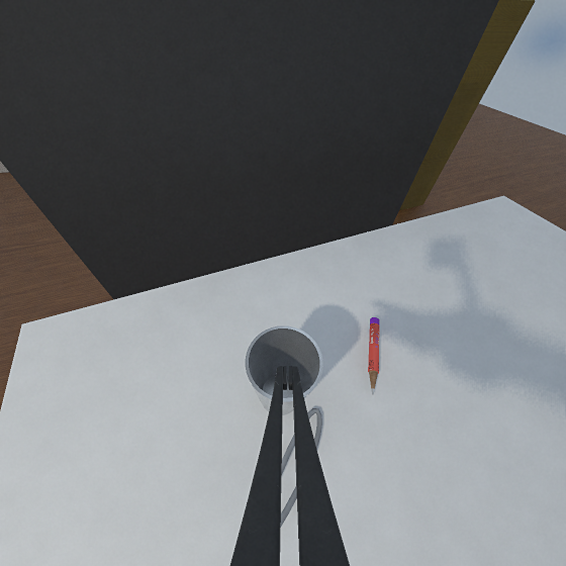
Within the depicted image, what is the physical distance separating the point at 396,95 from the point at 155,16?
1.805 ft

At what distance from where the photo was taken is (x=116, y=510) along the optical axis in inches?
9.27

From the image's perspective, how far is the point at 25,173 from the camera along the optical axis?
0.453 m

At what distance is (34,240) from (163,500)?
6.074ft

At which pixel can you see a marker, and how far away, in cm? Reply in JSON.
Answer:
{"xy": [373, 352], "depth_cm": 33.7}

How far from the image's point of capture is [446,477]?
0.264m

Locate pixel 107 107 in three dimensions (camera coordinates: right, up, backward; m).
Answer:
(-0.306, 0.306, -0.433)

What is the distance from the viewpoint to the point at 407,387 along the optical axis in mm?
322

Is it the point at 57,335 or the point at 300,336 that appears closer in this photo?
the point at 300,336

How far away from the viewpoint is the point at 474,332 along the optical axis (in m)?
0.380

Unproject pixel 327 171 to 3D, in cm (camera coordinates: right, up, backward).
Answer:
(13.0, 32.2, -71.6)

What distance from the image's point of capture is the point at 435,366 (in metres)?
0.342

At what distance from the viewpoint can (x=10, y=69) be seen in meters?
0.362

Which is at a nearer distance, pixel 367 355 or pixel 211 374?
pixel 211 374

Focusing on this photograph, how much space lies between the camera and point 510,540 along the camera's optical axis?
0.773 feet

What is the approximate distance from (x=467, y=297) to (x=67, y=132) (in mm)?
751

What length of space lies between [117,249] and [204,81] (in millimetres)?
434

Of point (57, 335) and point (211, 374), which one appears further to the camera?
point (57, 335)

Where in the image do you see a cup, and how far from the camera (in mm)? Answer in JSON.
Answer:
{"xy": [282, 353], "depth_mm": 283}
